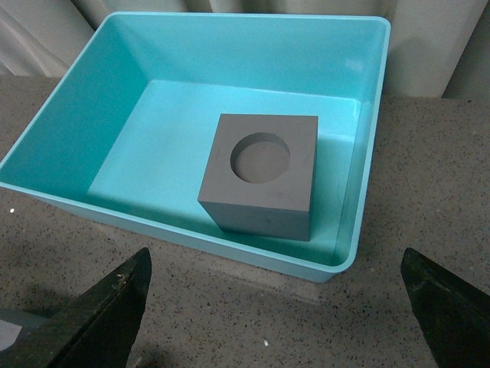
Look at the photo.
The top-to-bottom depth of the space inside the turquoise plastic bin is 10 centimeters.
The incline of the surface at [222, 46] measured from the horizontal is 88 degrees.
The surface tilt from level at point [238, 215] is 90 degrees.
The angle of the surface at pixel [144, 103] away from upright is 88 degrees.
